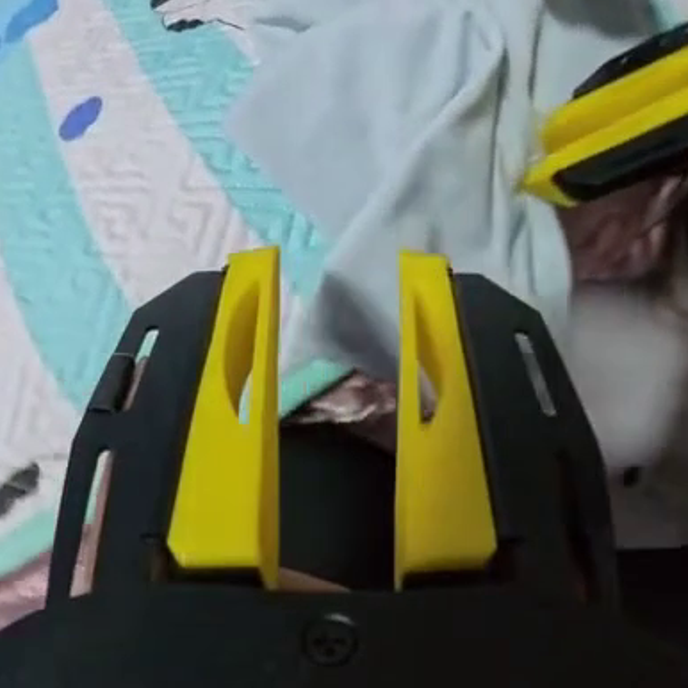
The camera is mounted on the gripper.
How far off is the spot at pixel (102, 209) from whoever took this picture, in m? approximately 0.329 metres
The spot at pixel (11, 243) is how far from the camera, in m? approximately 0.337 metres
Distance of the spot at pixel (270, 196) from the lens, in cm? approximately 31.4 centimetres
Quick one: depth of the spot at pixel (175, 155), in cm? approximately 33.0 centimetres
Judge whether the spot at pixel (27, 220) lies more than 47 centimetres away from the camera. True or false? false
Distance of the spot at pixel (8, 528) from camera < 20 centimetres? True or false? false
